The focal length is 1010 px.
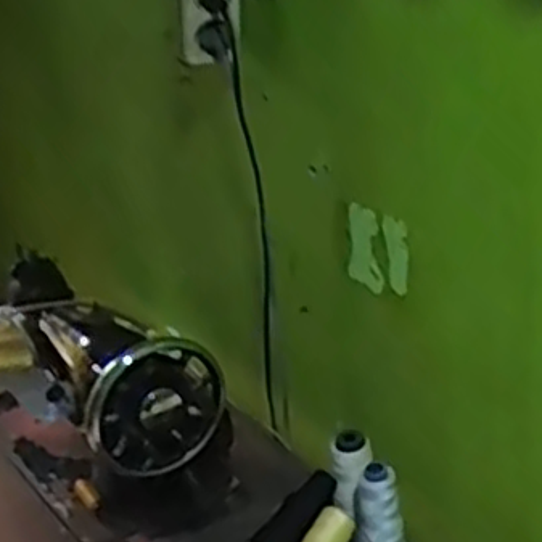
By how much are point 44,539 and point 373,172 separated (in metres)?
0.497

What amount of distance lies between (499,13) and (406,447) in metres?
0.482

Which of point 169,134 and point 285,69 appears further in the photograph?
point 169,134

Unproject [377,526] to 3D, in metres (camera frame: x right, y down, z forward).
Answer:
(0.100, 0.241, 0.932)

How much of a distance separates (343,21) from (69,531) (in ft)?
1.895

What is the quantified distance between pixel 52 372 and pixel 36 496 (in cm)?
17.3

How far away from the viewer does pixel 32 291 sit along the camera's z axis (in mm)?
1138

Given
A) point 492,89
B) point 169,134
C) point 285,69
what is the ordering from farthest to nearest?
point 169,134 → point 285,69 → point 492,89

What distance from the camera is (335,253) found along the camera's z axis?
3.270 feet

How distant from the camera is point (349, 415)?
1078mm

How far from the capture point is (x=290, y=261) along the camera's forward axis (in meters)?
1.043

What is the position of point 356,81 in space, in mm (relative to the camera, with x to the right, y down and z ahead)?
(75, -165, 882)

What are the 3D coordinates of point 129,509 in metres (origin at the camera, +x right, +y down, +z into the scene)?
(-0.146, 0.247, 1.050)

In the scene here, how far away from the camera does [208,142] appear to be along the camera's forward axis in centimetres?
125.1

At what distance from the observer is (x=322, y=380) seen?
1.084 meters

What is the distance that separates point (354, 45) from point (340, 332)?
30.8 cm

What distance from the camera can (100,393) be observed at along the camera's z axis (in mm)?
917

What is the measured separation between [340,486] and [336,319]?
0.570ft

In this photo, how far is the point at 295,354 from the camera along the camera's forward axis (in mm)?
1096

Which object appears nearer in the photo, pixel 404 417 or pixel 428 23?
pixel 428 23

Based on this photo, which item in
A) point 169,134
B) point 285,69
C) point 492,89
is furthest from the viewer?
point 169,134

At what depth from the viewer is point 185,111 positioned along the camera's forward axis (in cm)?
118.1

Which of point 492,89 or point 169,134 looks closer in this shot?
point 492,89
